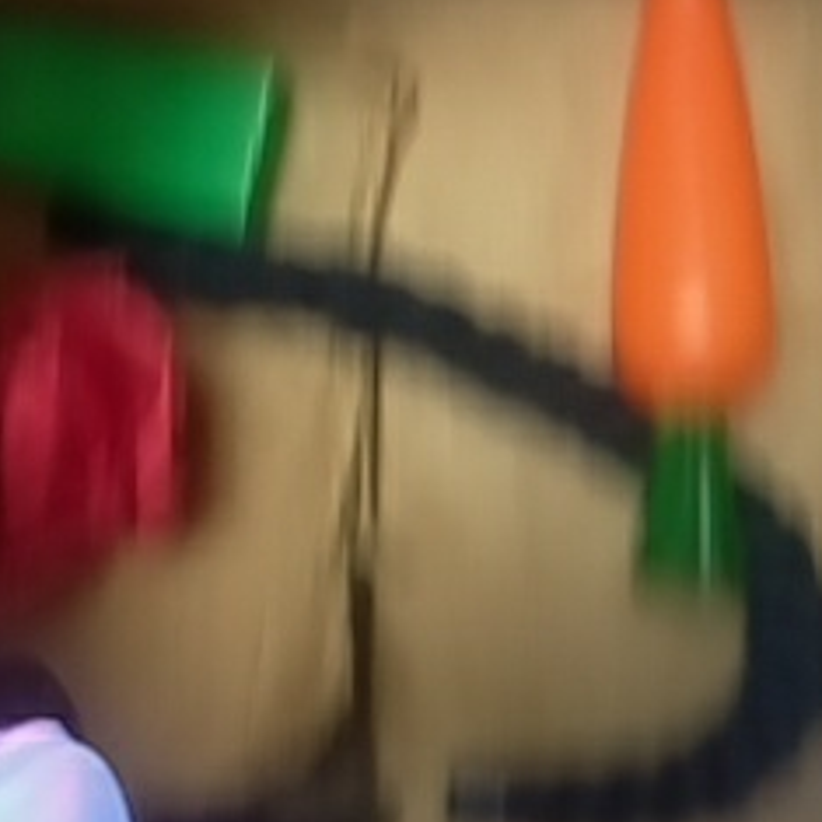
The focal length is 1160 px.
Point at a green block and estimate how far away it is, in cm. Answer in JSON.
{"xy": [145, 127], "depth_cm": 21.3}
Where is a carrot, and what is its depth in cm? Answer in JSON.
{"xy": [690, 187], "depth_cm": 20.0}
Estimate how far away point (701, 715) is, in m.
0.214
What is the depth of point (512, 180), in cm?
22.4
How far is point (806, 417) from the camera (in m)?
0.217
